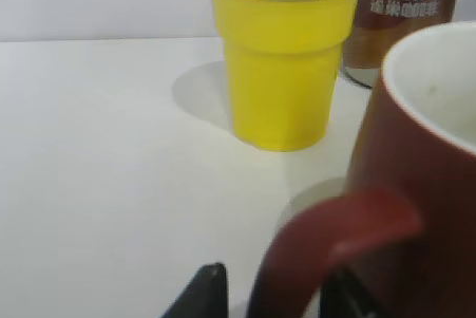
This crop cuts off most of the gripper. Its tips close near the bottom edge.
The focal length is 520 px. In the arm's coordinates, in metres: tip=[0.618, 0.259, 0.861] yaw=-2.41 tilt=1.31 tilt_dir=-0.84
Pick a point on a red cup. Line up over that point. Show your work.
Red cup: pixel (472, 244)
Where the gripper would land: (272, 315)
Gap right in the picture ≈ 0.038 m
Gap up in the picture ≈ -0.002 m
Picture right, in the arm's axes = (cos(yaw), sin(yaw)) = (cos(-2.41), sin(-2.41)) = (-0.744, -0.668)
Picture up, in the arm's axes = (-sin(yaw), cos(yaw)) = (0.668, -0.744)
Move = gap right × picture right + gap up × picture up = 0.038 × (-0.744, -0.668) + (-0.002) × (0.668, -0.744) = (-0.030, -0.024) m
Goal = tip + move = (0.618, 0.259) + (-0.030, -0.024) = (0.588, 0.235) m
Distance to move = √((-0.030)² + (-0.024)²) = 0.038 m
Lined up already (within 0.02 m)? 0.038 ≥ 0.02, so no
